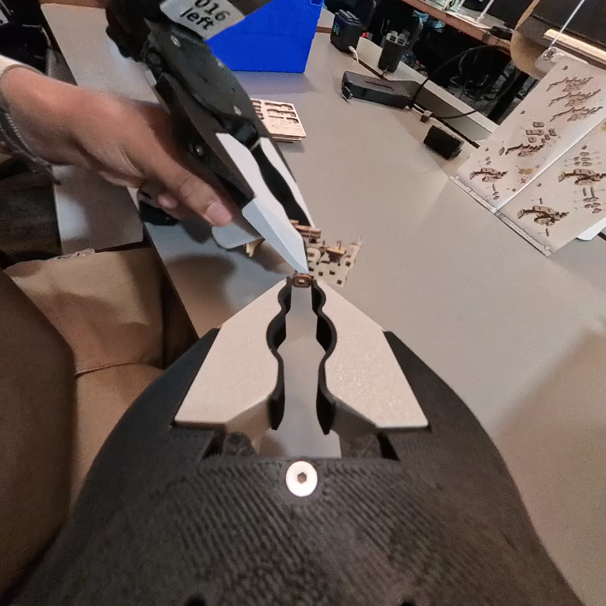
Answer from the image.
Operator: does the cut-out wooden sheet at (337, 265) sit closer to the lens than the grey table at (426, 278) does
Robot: Yes.
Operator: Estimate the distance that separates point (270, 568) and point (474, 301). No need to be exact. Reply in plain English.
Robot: Estimated: 29 centimeters.
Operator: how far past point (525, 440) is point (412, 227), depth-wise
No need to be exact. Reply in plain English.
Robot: 12 centimeters farther.
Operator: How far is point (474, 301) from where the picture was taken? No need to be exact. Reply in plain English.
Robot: Around 26 centimeters.
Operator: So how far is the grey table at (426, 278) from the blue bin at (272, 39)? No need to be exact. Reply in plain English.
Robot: Somewhere around 48 centimeters.
